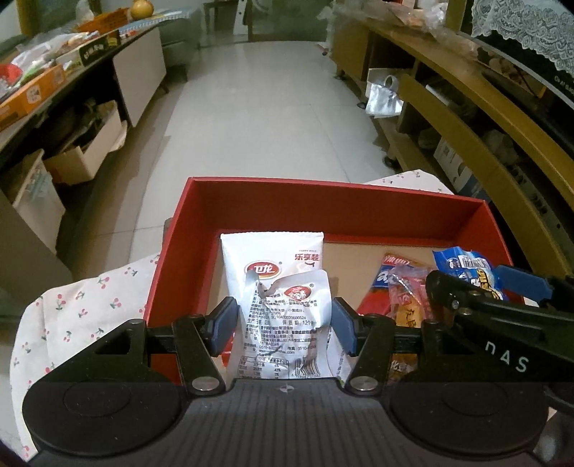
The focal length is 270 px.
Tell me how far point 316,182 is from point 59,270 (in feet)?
1.541

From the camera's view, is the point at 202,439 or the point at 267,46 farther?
the point at 267,46

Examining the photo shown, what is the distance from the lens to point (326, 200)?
0.730 feet

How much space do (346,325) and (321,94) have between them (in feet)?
3.961

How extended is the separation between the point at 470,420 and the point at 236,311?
0.123m

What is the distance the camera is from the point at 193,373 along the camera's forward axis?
0.208 ft

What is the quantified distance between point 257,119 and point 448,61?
2.294 ft

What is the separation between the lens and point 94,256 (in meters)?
0.562

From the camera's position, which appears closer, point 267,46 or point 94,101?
point 94,101

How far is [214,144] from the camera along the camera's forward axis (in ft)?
2.718

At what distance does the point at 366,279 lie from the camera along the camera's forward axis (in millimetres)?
237

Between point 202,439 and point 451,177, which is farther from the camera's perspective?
point 451,177

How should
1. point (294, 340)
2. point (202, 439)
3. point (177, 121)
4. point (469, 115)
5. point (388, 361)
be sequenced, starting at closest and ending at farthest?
1. point (202, 439)
2. point (388, 361)
3. point (294, 340)
4. point (469, 115)
5. point (177, 121)

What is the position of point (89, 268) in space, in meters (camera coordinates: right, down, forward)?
(-0.493, 0.067, 0.542)

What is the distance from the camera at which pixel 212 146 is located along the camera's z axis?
2.695 feet

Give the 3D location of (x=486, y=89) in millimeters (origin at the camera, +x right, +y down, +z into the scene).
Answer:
(379, -286, 336)

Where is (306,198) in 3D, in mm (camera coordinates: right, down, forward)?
(17, -36, 222)

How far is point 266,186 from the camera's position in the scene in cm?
21.3

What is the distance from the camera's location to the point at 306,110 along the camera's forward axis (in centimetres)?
97.7

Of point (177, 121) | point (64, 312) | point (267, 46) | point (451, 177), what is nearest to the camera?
point (64, 312)

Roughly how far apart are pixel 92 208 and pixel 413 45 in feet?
2.855

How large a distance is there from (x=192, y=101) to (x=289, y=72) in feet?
1.875

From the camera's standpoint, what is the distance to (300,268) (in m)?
0.174
